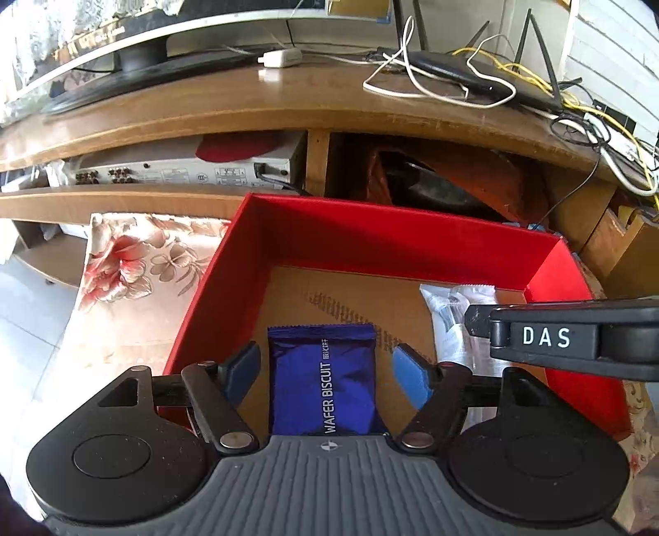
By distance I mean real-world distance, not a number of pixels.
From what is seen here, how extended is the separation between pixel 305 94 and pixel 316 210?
115 millimetres

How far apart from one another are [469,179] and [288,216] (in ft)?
0.766

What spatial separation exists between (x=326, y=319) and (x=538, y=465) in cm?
20.2

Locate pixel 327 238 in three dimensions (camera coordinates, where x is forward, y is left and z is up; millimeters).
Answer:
(254, 2, 33)

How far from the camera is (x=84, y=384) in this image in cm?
17.8

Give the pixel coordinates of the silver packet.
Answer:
(453,325)

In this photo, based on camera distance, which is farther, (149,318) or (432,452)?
(149,318)

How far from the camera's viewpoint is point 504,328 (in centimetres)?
11.4

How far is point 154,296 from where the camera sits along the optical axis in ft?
0.797

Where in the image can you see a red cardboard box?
[391, 243]

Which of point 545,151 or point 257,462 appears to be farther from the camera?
point 545,151

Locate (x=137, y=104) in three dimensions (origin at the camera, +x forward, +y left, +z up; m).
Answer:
(0.259, 0.218, 0.197)

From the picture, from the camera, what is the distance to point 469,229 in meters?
0.232

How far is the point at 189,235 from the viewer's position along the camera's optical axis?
0.287 meters

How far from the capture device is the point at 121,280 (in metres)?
0.251

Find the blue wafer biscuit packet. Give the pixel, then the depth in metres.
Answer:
(326, 379), 0.194 metres

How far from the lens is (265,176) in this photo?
29.7 cm

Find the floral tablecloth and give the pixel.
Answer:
(136, 264)

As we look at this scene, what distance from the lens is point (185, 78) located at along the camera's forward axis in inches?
13.12

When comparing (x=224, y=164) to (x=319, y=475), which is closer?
(x=319, y=475)

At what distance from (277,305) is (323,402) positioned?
9.4cm

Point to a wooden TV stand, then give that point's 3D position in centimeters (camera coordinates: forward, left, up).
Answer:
(288, 107), at (21.4, 3.2, 13.4)

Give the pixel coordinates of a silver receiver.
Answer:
(185, 172)
